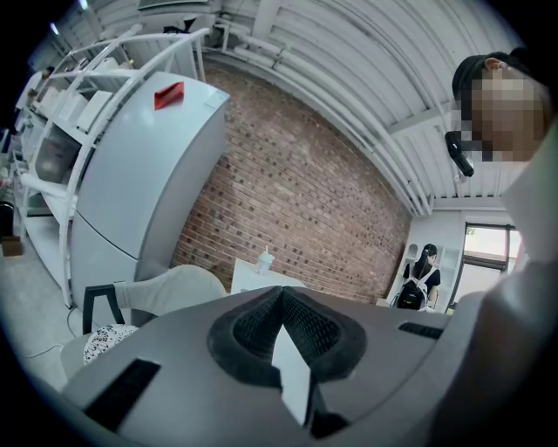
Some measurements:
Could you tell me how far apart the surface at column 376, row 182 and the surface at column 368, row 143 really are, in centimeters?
58.4 centimeters
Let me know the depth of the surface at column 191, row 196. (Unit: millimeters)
775 millimeters
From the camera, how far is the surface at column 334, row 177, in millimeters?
1380 millimeters
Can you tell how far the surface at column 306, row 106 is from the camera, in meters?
1.231 meters
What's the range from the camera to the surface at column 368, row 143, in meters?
1.346 meters
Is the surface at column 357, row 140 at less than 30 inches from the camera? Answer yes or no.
no
